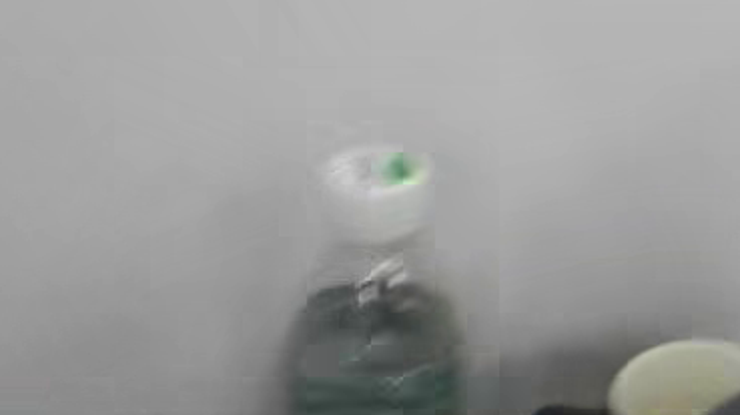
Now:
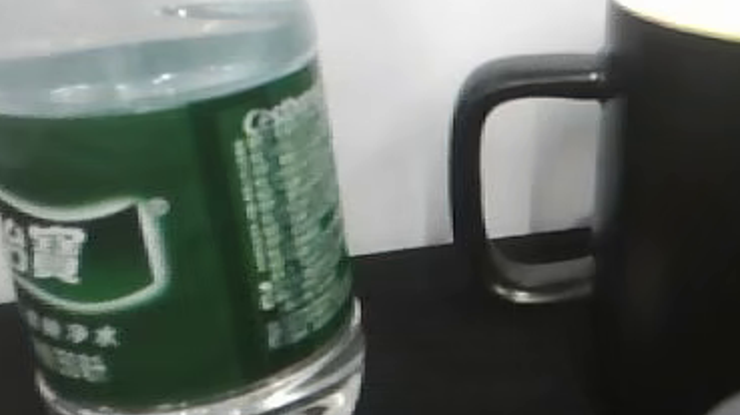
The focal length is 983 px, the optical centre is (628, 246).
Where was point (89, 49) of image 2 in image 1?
out of view
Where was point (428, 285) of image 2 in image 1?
out of view
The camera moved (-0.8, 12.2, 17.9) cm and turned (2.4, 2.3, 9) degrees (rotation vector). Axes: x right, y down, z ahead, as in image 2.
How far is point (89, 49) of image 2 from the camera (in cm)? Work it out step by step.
In image 1: out of view, so can't triangulate
Depth ≈ 15.3 cm
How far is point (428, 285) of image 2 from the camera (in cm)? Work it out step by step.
In image 1: out of view, so can't triangulate
Depth ≈ 25.9 cm
